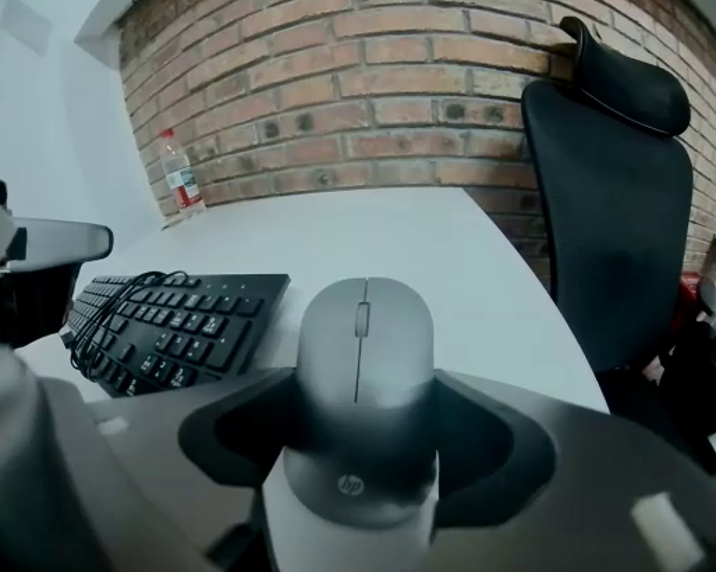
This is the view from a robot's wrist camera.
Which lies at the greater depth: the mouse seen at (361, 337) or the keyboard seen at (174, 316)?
the keyboard
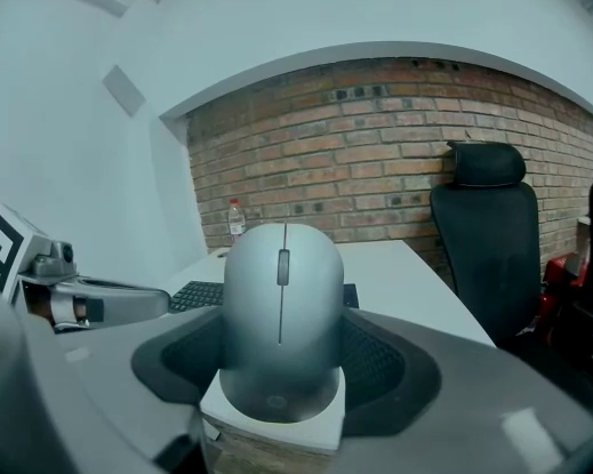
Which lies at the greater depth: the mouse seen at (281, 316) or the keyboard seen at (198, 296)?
the keyboard
